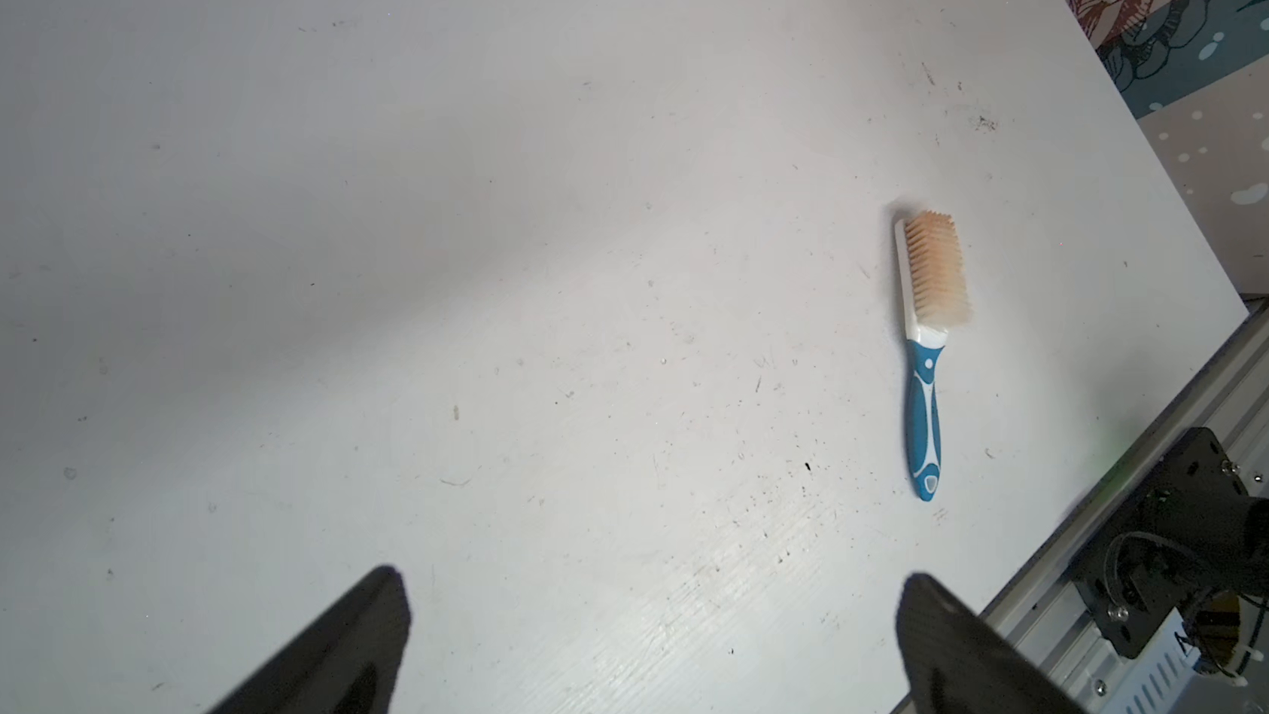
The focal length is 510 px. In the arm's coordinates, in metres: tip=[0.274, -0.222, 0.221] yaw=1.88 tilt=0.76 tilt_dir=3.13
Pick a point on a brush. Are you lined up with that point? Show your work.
Brush: pixel (929, 247)
Spot straight below the gripper: (553, 490)
Offset right in the image ≈ 0.257 m
Offset up in the image ≈ 0.149 m
Image right, in the arm's axes = (cos(yaw), sin(yaw)) = (cos(1.88), sin(1.88)) = (-0.304, 0.953)
Image up, in the arm's axes = (-sin(yaw), cos(yaw)) = (-0.953, -0.304)
Move = offset right × image right + offset up × image up = 0.257 × (-0.304, 0.953) + 0.149 × (-0.953, -0.304) = (-0.220, 0.200) m
Target = tip + move = (0.274, -0.222) + (-0.220, 0.200) = (0.054, -0.022) m
Length of the move = √((-0.220)² + 0.200²) = 0.297 m
Lined up (within 0.02 m)? 0.297 ≥ 0.02, so no
